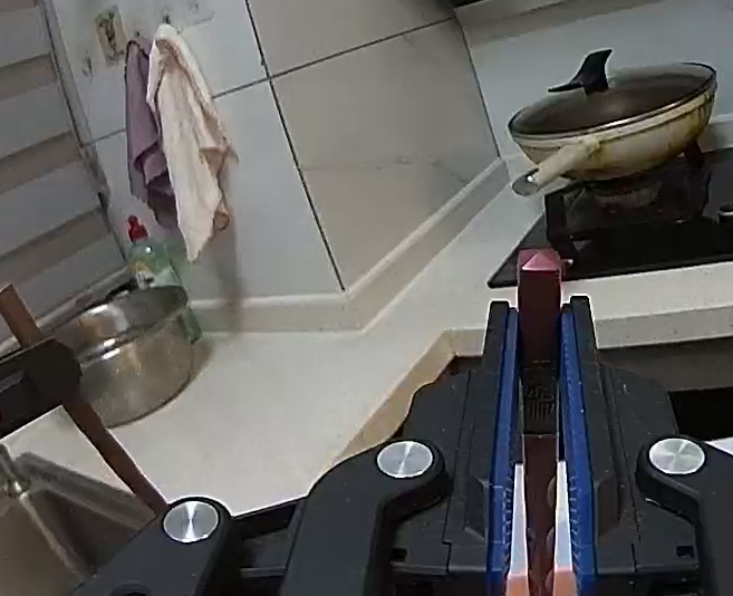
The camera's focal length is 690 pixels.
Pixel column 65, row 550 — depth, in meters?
0.864 meters.
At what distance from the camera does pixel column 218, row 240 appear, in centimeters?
105.2 centimeters.
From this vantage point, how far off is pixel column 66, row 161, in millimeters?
1120 millimeters.
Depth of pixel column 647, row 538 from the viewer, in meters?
0.071 meters.
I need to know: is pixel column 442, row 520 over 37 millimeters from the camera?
Yes.
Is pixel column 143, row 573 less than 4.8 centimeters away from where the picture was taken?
No.
